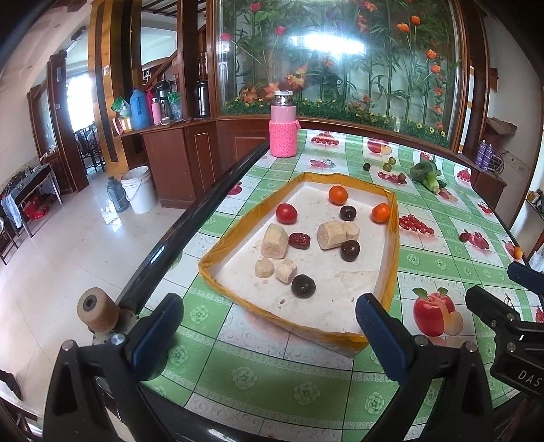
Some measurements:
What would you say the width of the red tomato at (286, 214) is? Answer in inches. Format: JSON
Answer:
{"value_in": 1.3}
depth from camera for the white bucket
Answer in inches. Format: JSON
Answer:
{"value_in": 58.5}
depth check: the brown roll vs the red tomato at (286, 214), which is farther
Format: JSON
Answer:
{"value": "red tomato"}
